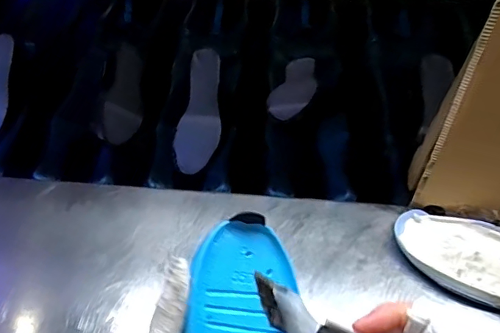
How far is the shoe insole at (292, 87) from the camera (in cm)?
79.9
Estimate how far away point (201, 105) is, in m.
0.799
